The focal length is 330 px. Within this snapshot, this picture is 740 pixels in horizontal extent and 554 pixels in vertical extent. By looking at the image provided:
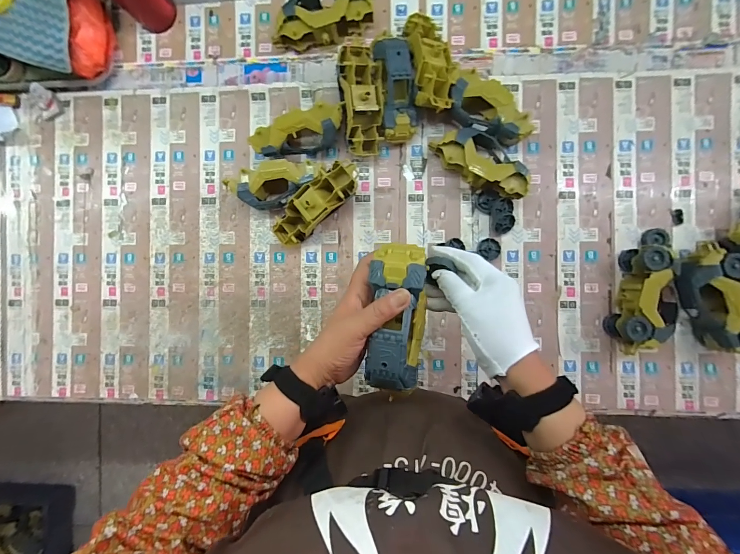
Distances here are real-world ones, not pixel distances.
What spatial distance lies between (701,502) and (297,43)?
1.834 meters

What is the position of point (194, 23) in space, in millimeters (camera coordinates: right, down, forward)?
(-327, -474, 620)

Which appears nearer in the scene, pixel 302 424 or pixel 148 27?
pixel 302 424

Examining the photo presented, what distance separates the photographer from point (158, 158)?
2.052ft

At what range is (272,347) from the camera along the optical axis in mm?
603

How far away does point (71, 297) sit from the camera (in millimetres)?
637

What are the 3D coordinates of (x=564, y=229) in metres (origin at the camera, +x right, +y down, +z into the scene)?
(0.335, -0.081, 0.570)

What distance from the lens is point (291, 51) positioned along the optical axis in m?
0.607

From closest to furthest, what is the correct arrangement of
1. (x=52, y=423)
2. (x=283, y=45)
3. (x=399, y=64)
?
1. (x=399, y=64)
2. (x=283, y=45)
3. (x=52, y=423)

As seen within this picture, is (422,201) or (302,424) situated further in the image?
(422,201)

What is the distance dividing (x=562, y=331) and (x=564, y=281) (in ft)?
0.287

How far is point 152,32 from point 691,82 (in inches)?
37.67

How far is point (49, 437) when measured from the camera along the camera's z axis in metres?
1.421

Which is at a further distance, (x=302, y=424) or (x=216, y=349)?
(x=216, y=349)

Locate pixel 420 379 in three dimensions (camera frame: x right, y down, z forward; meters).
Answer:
(0.089, 0.181, 0.587)

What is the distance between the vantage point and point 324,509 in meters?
0.204

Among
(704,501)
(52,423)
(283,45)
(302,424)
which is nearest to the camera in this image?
(302,424)

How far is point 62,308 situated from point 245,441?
0.586m

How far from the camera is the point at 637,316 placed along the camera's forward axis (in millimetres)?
514

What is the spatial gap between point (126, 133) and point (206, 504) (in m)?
0.666

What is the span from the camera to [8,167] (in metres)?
0.645

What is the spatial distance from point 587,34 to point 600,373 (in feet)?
1.907

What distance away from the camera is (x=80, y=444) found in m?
1.404
